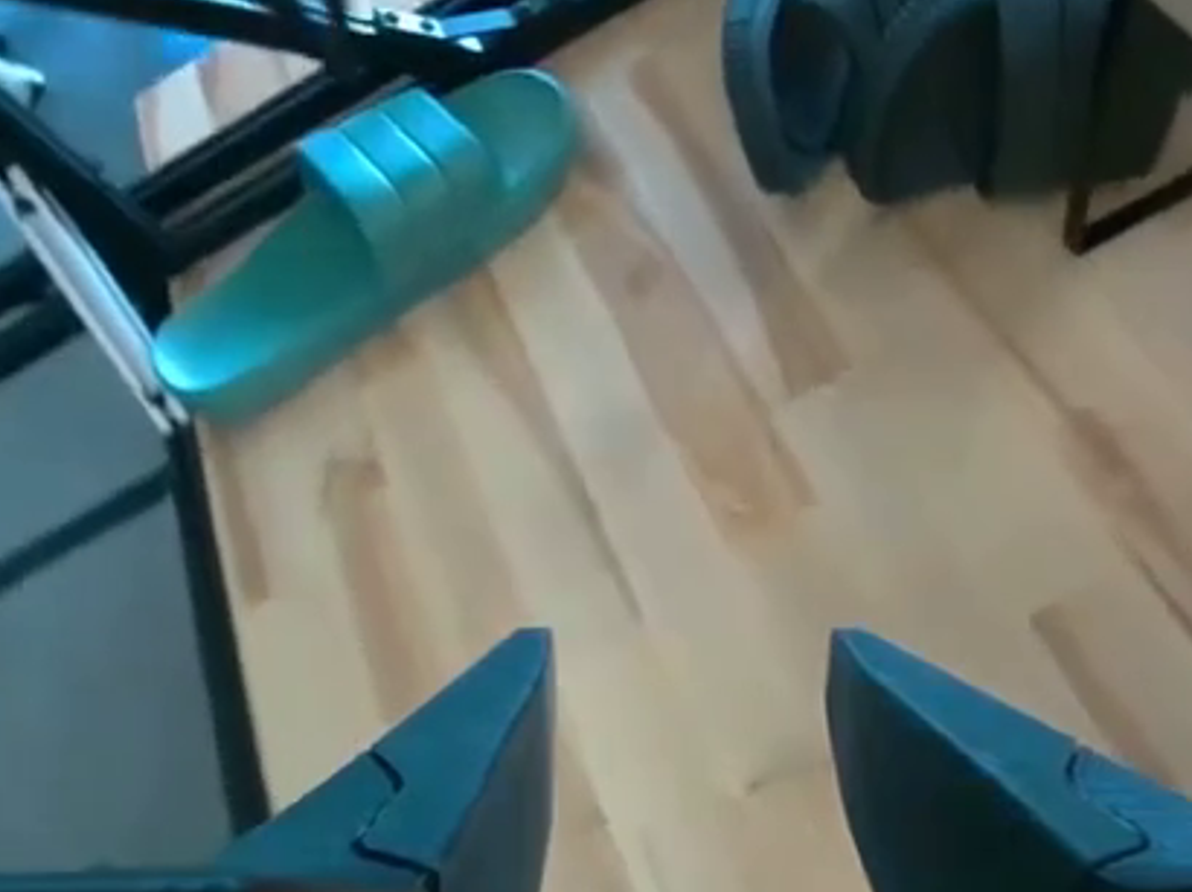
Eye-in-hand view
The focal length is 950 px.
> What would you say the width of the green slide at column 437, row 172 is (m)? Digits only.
0.093
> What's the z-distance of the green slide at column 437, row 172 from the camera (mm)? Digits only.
462
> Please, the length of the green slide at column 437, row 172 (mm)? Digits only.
258
